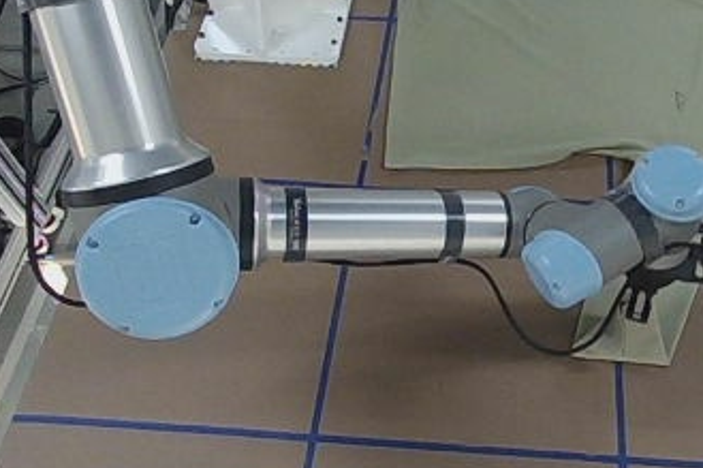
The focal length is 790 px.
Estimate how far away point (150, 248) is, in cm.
58.6
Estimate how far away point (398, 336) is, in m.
1.100
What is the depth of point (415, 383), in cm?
106.4
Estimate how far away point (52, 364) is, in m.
1.080
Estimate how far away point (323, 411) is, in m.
1.040
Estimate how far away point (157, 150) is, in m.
0.605
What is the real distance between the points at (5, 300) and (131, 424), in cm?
119.7
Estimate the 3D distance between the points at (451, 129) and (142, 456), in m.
0.673
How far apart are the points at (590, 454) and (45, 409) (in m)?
0.716
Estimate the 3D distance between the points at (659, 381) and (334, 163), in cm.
60.6
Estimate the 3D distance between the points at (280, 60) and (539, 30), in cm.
47.3
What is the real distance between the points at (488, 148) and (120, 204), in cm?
77.4
